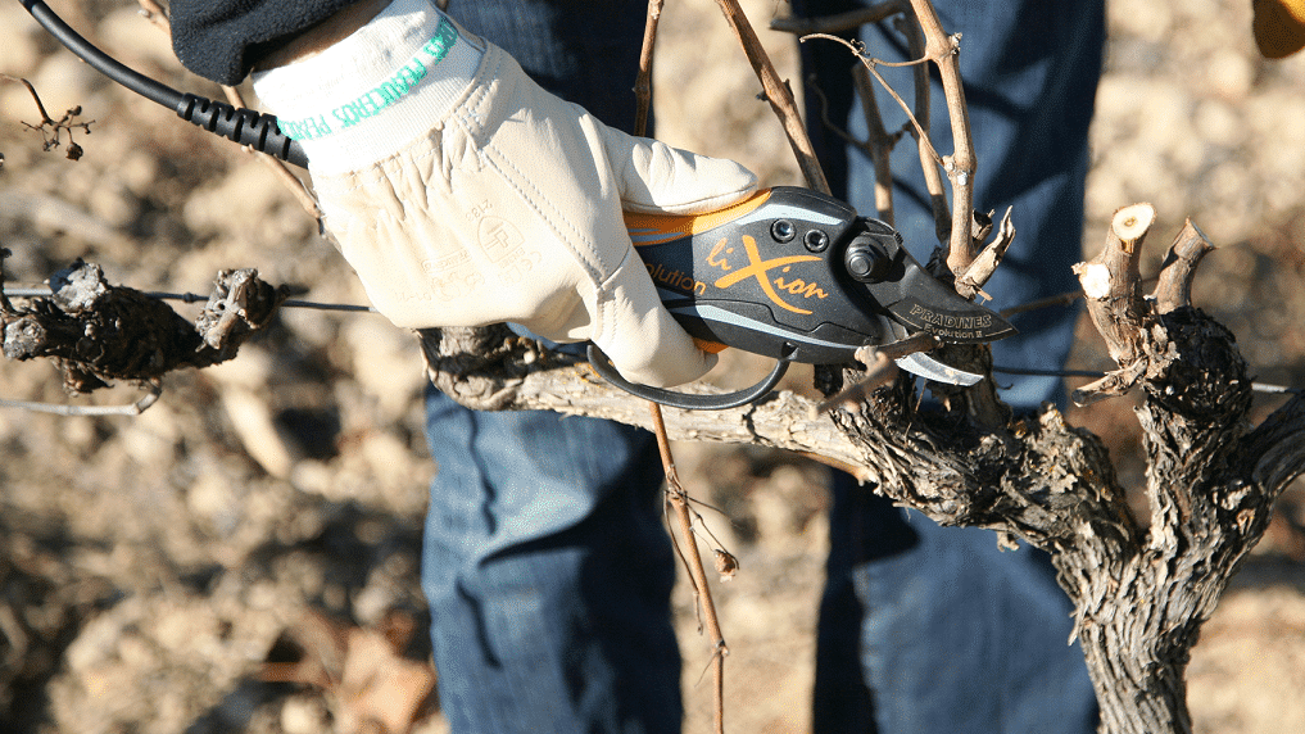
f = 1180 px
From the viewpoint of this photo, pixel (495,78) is 49.8 cm away.
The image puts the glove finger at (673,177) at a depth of 53.5 cm.
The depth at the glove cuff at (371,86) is 47.9 cm.
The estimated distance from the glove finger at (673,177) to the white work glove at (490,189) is 8.3 cm.
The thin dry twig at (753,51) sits 55.1 cm from the camera.
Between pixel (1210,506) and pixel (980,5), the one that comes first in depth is pixel (1210,506).
